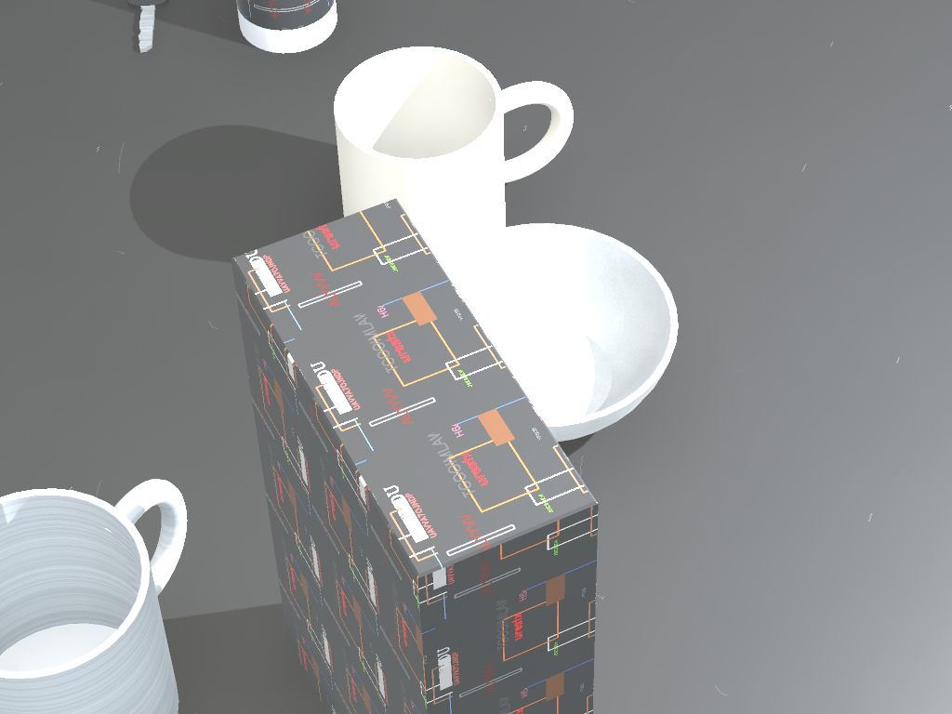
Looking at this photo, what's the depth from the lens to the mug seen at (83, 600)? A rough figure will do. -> approx. 95 cm
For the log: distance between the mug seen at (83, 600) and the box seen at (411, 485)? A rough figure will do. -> approx. 27 cm
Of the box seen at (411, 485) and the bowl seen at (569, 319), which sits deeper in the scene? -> the bowl
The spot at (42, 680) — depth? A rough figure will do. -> approx. 85 cm
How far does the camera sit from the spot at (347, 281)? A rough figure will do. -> approx. 78 cm
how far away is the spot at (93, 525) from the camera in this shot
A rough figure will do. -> approx. 91 cm
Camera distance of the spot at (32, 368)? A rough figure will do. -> approx. 105 cm
